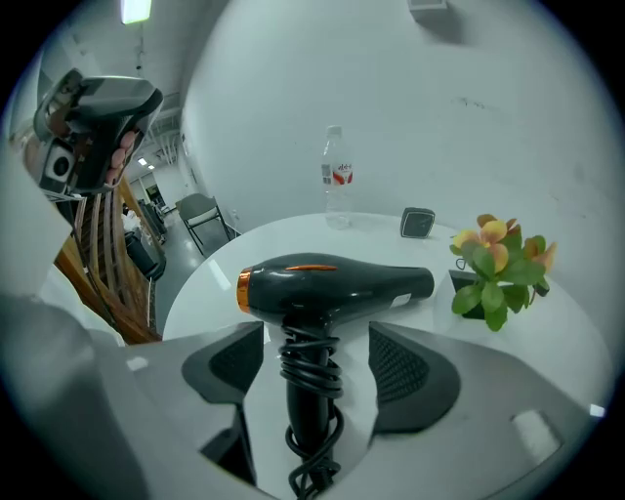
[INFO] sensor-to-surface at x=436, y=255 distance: 0.250 m.
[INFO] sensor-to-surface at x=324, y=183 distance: 0.315 m.
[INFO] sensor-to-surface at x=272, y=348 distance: 0.164 m.
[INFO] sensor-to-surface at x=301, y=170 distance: 0.595 m.
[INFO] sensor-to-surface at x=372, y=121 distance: 0.314 m.
